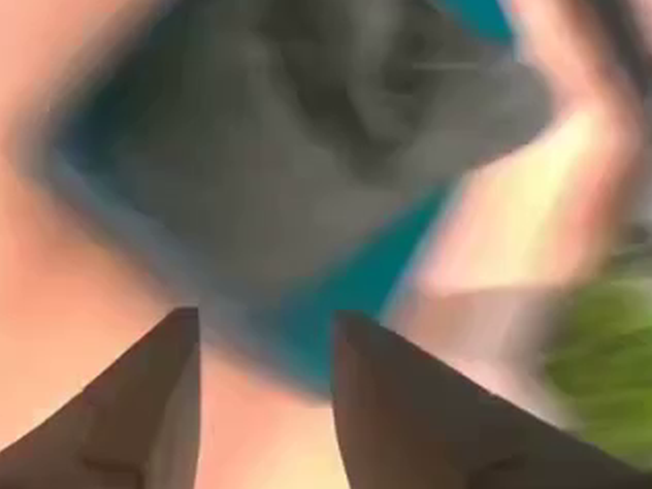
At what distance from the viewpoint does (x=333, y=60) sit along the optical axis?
0.872ft

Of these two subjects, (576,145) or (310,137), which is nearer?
(310,137)

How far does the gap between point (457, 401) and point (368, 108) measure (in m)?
0.206

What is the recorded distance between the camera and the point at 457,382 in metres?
0.084

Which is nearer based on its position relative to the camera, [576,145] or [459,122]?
[459,122]

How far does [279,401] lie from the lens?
0.366 m

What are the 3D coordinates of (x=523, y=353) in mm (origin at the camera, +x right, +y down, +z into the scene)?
(106, 60, 395)

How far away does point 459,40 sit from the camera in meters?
0.281

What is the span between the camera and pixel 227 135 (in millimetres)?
263

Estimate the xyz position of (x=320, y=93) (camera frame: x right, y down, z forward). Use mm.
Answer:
(-3, -60, 268)

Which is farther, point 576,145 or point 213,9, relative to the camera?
point 576,145

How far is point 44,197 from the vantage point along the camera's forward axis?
0.268 metres

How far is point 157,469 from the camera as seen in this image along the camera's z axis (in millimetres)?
61

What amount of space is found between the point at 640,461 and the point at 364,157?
0.726 feet

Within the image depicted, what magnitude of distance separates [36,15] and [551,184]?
43.0cm

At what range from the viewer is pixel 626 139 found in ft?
2.172

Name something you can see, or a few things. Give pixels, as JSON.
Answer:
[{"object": "blue tray", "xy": [372, 261]}]

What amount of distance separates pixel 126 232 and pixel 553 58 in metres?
0.421
